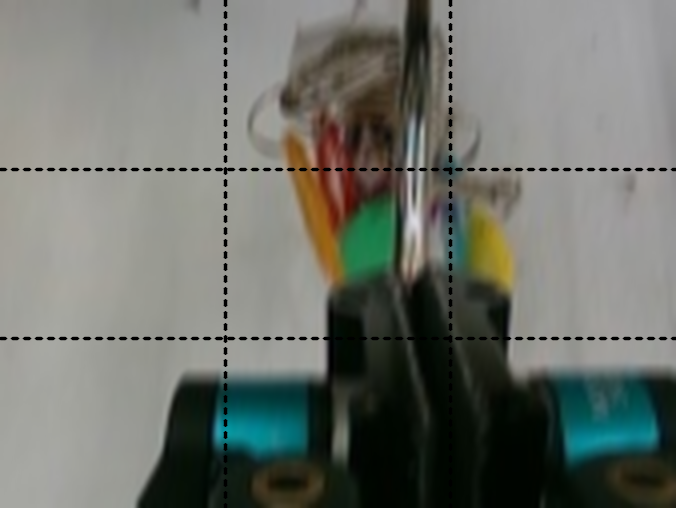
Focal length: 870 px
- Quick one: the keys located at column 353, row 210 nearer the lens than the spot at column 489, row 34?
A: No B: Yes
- B
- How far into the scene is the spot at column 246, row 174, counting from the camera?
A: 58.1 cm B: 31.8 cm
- B
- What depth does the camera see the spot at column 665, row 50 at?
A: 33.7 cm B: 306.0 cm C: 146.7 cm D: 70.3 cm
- A
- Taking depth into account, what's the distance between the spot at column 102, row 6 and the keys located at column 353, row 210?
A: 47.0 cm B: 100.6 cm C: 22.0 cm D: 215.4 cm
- C
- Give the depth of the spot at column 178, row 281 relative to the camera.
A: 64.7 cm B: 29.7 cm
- B
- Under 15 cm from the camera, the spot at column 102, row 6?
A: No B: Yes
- A
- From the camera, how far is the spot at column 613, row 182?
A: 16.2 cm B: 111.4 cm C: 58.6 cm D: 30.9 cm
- D
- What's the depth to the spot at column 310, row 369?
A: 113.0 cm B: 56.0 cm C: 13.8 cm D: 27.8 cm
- D
